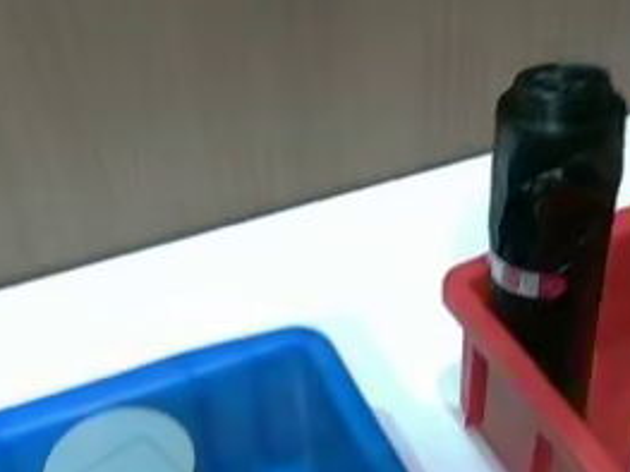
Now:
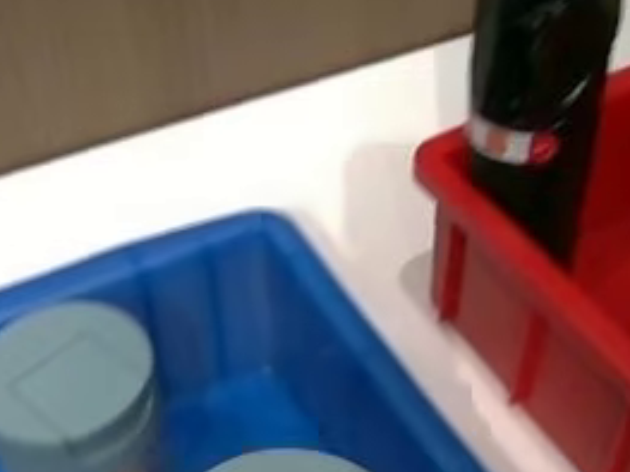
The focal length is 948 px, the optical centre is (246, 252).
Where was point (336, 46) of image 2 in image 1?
[393, 153]
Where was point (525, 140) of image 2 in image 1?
[535, 279]
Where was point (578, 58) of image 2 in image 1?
[579, 214]
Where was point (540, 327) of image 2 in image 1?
[546, 444]
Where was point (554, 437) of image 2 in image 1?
out of view
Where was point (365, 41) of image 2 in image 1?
[421, 149]
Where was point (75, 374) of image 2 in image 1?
out of view
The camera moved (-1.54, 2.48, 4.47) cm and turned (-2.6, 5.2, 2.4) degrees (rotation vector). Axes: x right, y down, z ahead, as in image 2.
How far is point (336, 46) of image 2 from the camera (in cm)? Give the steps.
Match in image 1: (393, 153)
Lens distortion: small
Corrected for the turn = (393, 153) rotated by (2.6, -5.2, -2.4) degrees = (301, 106)
Parallax in y = 106 - 46 = 60 px
Pixels from centre = 106 - 252 = -146 px
Depth = (focal length * move down - pixels from centre * move ahead) / parallax = (948 * 2.48 - (-146) * 4.47) / 60 = (2351.04 - (-652.62)) / 60 = 3003.66 / 60 = 50.1 cm
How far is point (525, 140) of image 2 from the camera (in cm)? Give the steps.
Match in image 1: (535, 279)
Lens distortion: small
Corrected for the turn = (535, 279) rotated by (2.6, -5.2, -2.4) degrees = (443, 226)
Parallax in y = 226 - 140 = 86 px
Pixels from centre = 226 - 252 = -26 px
Depth = (focal length * move down - pixels from centre * move ahead) / parallax = (948 * 2.48 - (-26) * 4.47) / 86 = (2351.04 - (-116.22)) / 86 = 2467.26 / 86 = 28.7 cm
